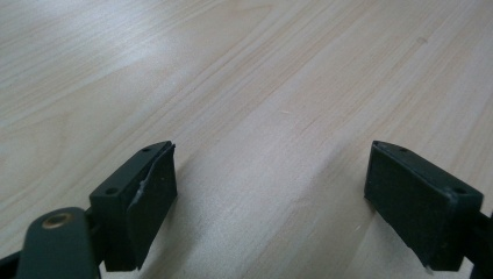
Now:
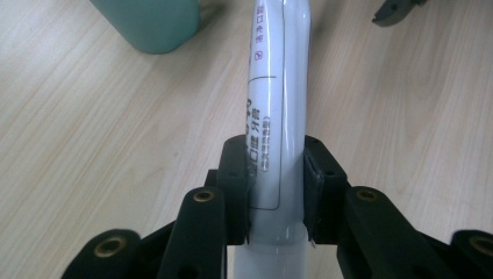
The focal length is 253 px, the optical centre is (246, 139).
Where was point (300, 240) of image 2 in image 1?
moved
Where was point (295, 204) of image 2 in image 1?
moved
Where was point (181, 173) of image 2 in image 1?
[292, 15]
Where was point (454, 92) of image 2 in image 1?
out of view
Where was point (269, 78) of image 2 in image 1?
out of view
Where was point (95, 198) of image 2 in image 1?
[189, 11]
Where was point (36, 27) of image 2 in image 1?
out of view
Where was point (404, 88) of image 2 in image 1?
out of view
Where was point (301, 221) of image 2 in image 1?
moved
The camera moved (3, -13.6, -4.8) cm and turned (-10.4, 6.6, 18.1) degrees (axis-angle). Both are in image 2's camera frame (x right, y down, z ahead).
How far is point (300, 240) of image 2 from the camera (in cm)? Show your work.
Same point in image 1: it moved, so can't triangulate
Depth by eye ≈ 8.9 cm
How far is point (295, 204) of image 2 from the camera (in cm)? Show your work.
Same point in image 1: it moved, so can't triangulate
Depth by eye ≈ 9.0 cm
